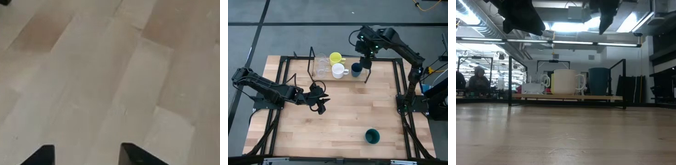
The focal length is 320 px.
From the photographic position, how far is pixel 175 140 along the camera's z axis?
359 mm

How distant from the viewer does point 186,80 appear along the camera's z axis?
0.42 metres

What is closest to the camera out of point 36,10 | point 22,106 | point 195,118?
point 22,106

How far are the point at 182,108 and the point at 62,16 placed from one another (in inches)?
7.98

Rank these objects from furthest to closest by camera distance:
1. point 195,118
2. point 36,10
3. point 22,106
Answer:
1. point 36,10
2. point 195,118
3. point 22,106

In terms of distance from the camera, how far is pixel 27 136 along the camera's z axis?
1.034 ft

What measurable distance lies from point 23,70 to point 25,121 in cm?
7.2

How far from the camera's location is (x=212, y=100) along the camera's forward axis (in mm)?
409

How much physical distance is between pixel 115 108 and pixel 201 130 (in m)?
0.10

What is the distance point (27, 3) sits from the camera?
44.6 cm

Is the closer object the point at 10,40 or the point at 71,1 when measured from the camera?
the point at 10,40

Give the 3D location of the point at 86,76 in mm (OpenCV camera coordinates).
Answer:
(-30, -7, 386)

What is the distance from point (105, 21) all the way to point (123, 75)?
0.10m

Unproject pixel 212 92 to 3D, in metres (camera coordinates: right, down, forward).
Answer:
(0.124, 0.013, 0.419)

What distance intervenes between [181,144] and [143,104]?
0.06m

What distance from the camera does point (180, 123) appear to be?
1.230 ft

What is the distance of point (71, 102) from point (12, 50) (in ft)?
0.34

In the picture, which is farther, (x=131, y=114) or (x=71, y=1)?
(x=71, y=1)

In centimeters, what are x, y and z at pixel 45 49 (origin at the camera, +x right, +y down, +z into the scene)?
(-8.2, -4.2, 39.9)

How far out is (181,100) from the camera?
39.7 cm

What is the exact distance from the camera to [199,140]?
1.205 feet

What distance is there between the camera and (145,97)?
1.273ft
